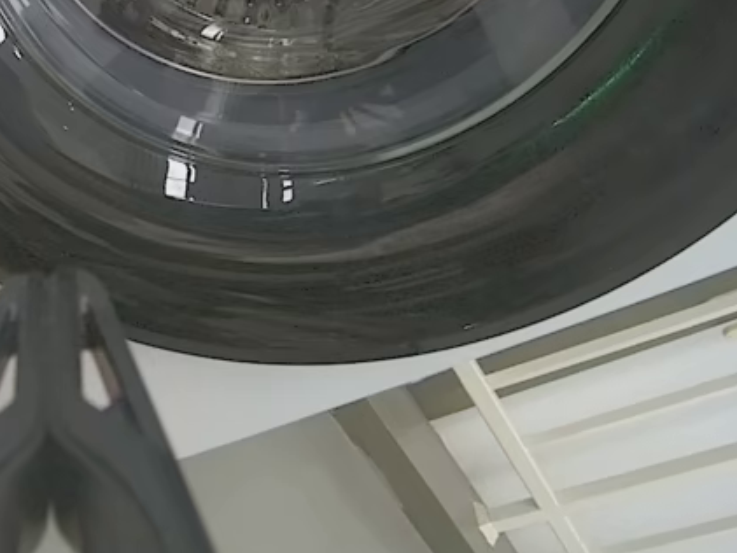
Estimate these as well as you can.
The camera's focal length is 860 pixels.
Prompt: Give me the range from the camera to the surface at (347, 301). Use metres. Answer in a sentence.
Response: The surface at (347, 301) has a depth from the camera of 0.417 m.

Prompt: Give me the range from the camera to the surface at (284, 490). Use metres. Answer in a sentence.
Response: The surface at (284, 490) has a depth from the camera of 1.179 m.

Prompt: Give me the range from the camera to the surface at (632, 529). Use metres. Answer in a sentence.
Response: The surface at (632, 529) has a depth from the camera of 1.744 m.

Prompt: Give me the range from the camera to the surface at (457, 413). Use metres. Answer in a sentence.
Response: The surface at (457, 413) has a depth from the camera of 1.598 m.

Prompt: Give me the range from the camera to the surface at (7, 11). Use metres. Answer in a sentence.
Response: The surface at (7, 11) has a depth from the camera of 0.348 m.

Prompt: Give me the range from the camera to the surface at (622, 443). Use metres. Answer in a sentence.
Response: The surface at (622, 443) has a depth from the camera of 1.620 m.

